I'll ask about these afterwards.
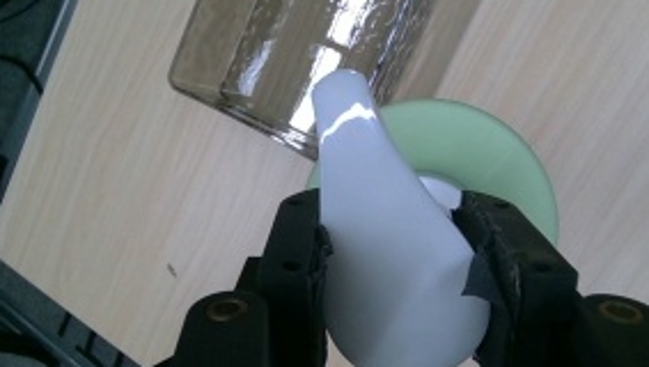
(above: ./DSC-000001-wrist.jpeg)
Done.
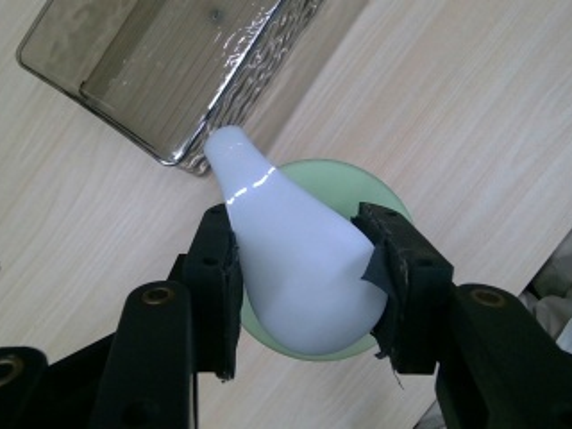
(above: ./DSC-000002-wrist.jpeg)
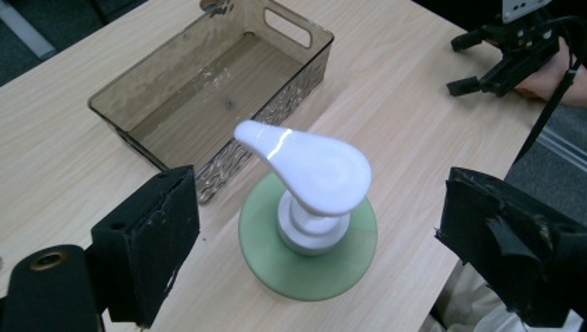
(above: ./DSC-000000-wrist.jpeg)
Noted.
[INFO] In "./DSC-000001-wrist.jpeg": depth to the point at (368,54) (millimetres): 427
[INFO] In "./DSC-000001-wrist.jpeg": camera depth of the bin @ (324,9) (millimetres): 437
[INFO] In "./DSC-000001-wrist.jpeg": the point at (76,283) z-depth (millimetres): 539
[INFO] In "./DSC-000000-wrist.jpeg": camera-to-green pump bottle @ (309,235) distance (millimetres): 138
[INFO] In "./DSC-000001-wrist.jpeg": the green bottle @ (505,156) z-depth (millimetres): 151
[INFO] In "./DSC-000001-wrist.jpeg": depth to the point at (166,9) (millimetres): 489
